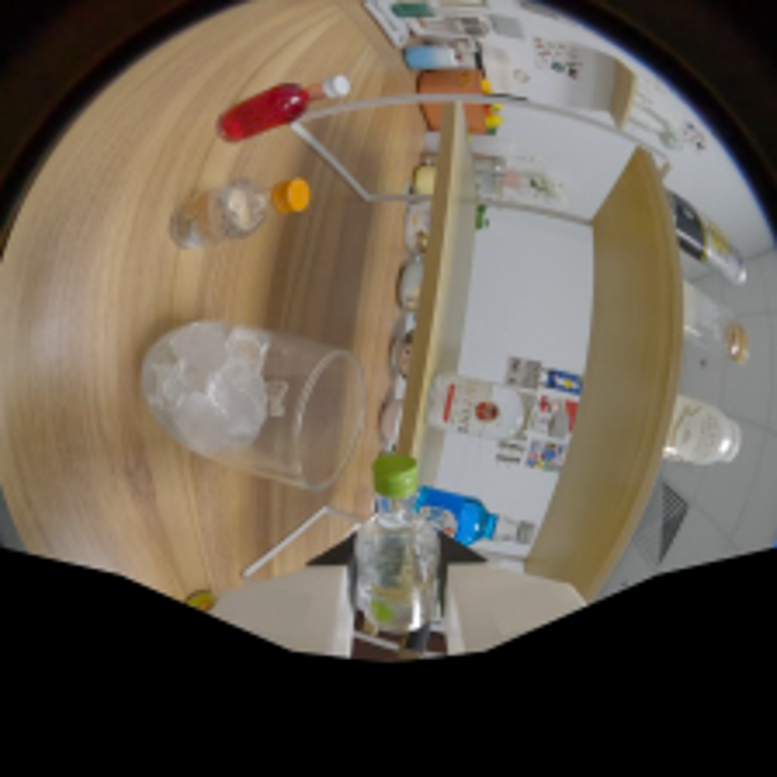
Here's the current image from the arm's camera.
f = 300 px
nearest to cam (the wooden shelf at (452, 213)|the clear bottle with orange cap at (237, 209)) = the clear bottle with orange cap
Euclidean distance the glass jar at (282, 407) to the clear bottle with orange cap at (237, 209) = 10.8 centimetres
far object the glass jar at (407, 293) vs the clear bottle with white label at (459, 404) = the glass jar
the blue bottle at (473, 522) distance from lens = 19.5 centimetres
